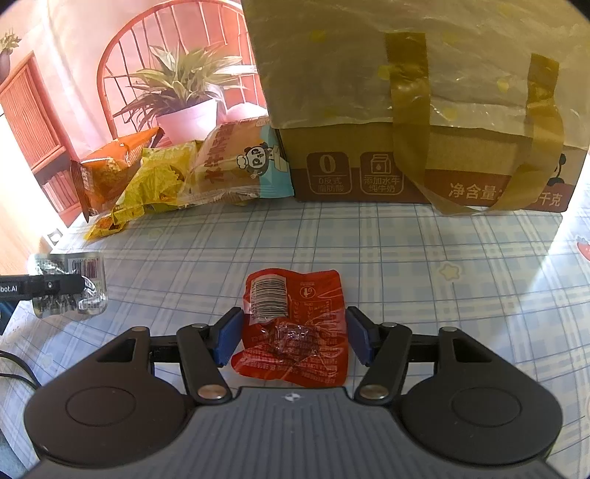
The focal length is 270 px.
**Question:** From the camera, how far is pixel (x=296, y=249)?
**Answer:** 8.7 inches

**Question:** Give an estimate of the distance between pixel (x=433, y=193) and pixel (x=499, y=251).
**Answer:** 3.0 inches

**Question:** Depth of pixel (x=166, y=273) from the viewer?
**Answer:** 9.1 inches

**Question:** I'm wondering how far pixel (x=166, y=273) is from pixel (x=318, y=169).
**Answer:** 6.4 inches

**Question:** I want to know how far pixel (x=318, y=169) is from the camera.
**Answer:** 9.2 inches

**Question:** Pixel (x=433, y=193): more than 15 inches from the lens or not? Yes or no?
**Answer:** No

**Question:** Judging from the image, how far is pixel (x=418, y=117) from pixel (x=296, y=249)?
**Answer:** 5.6 inches

**Question:** Tell me if pixel (x=418, y=117) is nearer to the camera than 10 inches. Yes or no?
**Answer:** Yes

